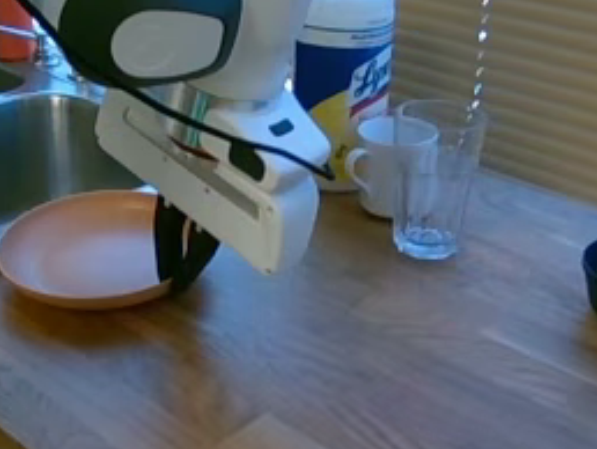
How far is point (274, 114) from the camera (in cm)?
62.3
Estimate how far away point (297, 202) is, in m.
0.630
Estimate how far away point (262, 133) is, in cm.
61.1
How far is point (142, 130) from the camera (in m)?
0.693
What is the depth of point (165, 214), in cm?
72.4
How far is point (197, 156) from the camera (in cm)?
64.6
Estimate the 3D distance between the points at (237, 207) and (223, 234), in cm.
3.0
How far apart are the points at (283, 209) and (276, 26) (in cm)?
12.0
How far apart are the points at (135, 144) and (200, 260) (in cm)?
10.2
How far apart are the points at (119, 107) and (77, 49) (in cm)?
17.7
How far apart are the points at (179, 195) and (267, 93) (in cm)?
12.3
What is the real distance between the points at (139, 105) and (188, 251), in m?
0.119
